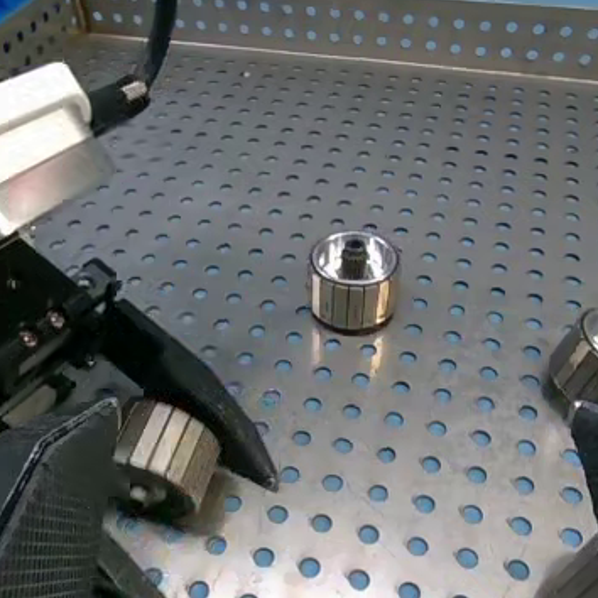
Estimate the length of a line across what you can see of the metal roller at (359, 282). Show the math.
Actual span ≈ 3.3 cm
Endpoints: (311, 282), (397, 282)
Span in pixels = 397 - 311 = 86 px
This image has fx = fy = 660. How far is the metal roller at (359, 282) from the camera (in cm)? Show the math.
Distance from the camera = focal length * actual span / span in pixels = 660 * 3.3 / 86 = 25.3 cm
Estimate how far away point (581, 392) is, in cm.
23.2
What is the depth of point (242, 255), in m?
0.297
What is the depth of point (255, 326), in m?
0.269
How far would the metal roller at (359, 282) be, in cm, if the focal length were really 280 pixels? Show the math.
Distance from the camera = focal length * actual span / span in pixels = 280 * 3.3 / 86 = 10.7 cm
